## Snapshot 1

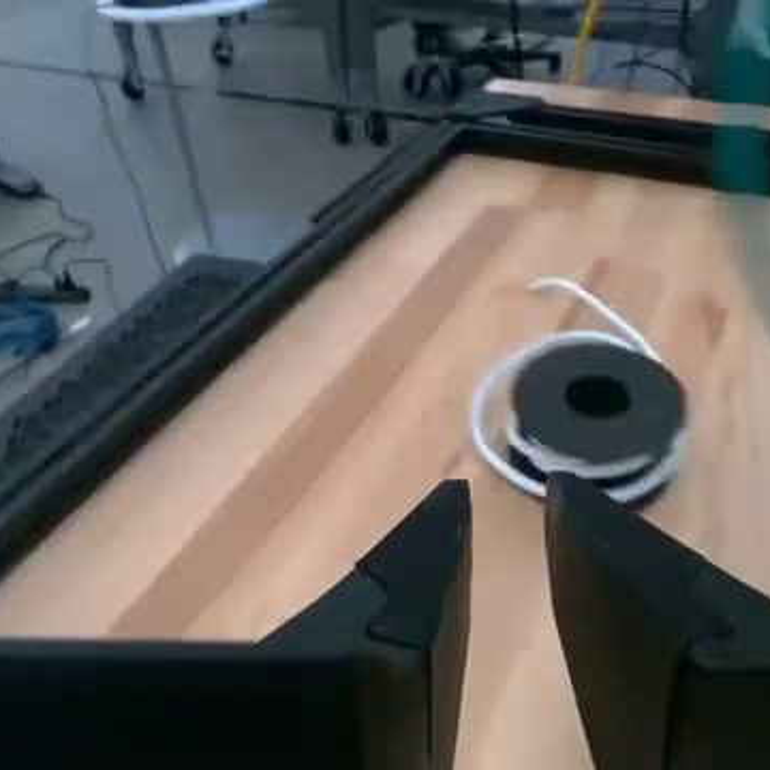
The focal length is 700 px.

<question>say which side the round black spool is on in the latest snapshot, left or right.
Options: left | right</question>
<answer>right</answer>
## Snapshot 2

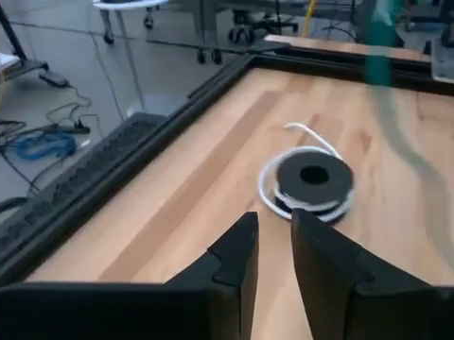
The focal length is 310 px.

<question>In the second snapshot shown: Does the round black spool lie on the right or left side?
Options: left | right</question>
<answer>right</answer>
